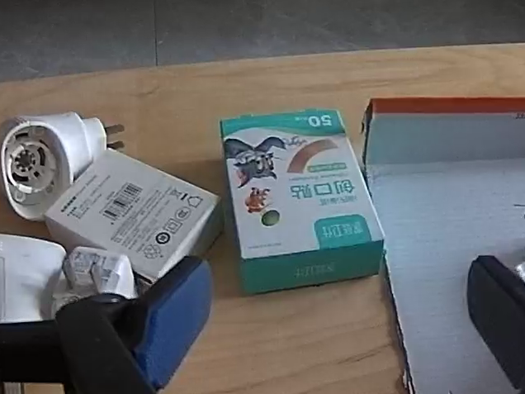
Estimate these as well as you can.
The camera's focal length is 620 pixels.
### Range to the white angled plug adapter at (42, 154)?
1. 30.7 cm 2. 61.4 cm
1.

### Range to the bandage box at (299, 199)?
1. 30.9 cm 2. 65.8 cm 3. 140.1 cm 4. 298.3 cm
1.

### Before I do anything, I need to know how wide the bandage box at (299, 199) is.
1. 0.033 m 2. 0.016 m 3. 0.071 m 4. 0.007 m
3.

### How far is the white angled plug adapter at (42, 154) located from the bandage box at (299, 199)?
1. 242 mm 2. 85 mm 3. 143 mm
3.

